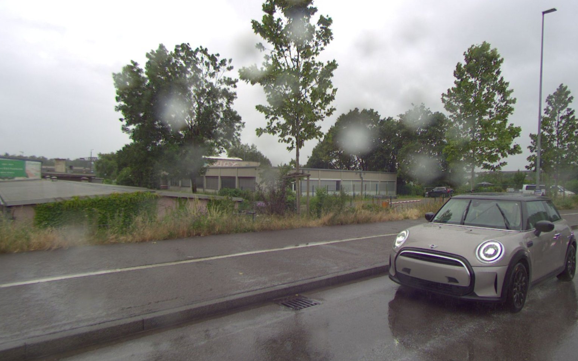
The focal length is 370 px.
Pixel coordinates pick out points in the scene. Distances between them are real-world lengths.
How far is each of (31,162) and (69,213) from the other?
125ft

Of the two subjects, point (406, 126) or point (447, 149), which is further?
point (406, 126)

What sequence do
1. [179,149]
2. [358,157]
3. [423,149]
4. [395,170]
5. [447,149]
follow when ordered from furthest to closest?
[358,157]
[395,170]
[423,149]
[179,149]
[447,149]

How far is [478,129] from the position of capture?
62.5 feet

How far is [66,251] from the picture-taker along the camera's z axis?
6.66 m

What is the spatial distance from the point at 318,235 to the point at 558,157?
84.1 feet

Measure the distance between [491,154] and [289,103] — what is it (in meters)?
12.9

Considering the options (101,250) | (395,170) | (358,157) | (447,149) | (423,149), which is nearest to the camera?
(101,250)

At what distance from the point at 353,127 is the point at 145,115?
48.9 m

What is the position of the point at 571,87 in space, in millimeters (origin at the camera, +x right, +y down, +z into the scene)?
(20042, -6320, 25867)

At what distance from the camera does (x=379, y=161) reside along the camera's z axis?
70425 millimetres

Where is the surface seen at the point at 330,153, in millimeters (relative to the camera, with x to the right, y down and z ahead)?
(8839, -5422, 77730)

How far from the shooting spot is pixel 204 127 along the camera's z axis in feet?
117

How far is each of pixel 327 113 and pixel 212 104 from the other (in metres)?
25.8

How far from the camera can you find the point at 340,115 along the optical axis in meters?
77.1

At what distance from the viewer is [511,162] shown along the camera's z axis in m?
18.7

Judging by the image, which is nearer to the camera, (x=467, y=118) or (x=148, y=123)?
(x=467, y=118)

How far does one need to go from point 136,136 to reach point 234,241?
29.1 meters

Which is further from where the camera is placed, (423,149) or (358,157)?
(358,157)

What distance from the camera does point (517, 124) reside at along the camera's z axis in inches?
772

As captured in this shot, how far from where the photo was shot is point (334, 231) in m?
9.85

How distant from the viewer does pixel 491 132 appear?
67.4ft

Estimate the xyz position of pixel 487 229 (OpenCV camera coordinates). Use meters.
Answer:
(2.67, 0.64, 4.91)
